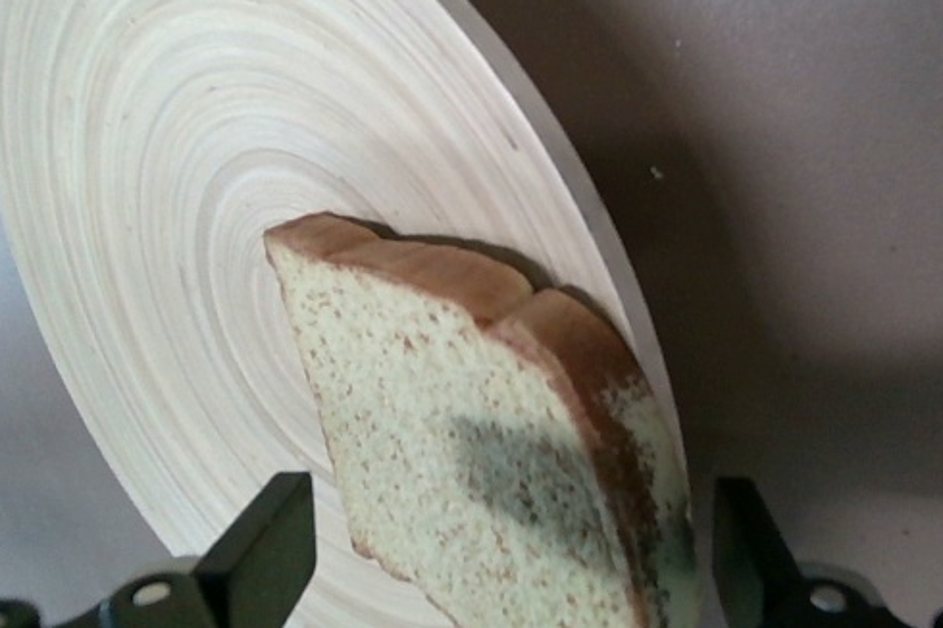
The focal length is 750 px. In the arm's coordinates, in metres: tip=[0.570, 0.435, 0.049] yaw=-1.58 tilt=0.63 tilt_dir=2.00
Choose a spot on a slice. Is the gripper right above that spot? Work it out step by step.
Slice: pixel (507, 476)
Spot straight below the gripper: (521, 497)
Error right in the image: about -0.002 m
Error up in the image: about 0.006 m
Image right, in the arm's axes = (cos(yaw), sin(yaw)) = (cos(-1.58), sin(-1.58)) = (-0.009, -1.000)
Image up, in the arm's axes = (-sin(yaw), cos(yaw)) = (1.000, -0.009)
Move = error right * image right + error up * image up = -0.002 * (-0.009, -1.000) + 0.006 * (1.000, -0.009) = (0.006, 0.002) m
Goal = tip + move = (0.570, 0.435) + (0.006, 0.002) = (0.576, 0.437) m
Length of the move = sqrt(0.006^2 + 0.002^2) = 0.006 m
Lined up (within 0.02 m)? 0.006 < 0.02, so yes
